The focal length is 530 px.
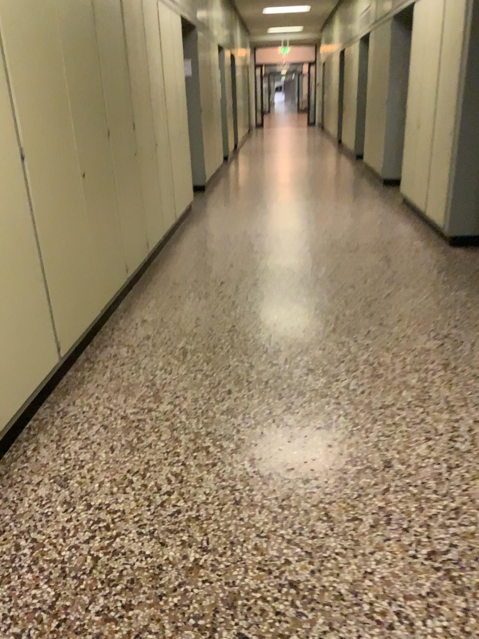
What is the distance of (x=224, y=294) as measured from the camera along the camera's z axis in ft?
13.0

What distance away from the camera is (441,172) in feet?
15.5

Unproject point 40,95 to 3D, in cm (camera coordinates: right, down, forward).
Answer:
(-92, -101, 247)

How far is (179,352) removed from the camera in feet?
10.2

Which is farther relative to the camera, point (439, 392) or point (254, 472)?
point (439, 392)

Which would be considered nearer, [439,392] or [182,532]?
[182,532]

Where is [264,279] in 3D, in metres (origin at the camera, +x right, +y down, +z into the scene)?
(0.21, -0.26, 4.24)

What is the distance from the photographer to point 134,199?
4.11 meters

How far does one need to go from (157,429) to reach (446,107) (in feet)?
12.6

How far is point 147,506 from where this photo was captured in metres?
1.91

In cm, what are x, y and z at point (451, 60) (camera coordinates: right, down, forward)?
(179, -212, 446)

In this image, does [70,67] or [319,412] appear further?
[70,67]

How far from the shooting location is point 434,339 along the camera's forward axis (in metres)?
3.11

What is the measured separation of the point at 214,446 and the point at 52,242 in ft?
4.16

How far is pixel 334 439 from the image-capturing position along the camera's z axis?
7.40 feet

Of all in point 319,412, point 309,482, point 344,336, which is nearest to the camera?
point 309,482

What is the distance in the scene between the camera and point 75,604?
1561mm

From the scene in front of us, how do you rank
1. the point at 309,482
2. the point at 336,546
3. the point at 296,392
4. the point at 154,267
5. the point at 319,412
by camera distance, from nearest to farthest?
the point at 336,546, the point at 309,482, the point at 319,412, the point at 296,392, the point at 154,267

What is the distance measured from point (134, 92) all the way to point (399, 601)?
12.7ft

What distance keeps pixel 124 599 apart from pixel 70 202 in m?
1.98

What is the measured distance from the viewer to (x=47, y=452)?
224 cm

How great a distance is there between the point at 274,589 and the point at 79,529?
2.30ft

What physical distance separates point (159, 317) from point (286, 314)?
86 cm
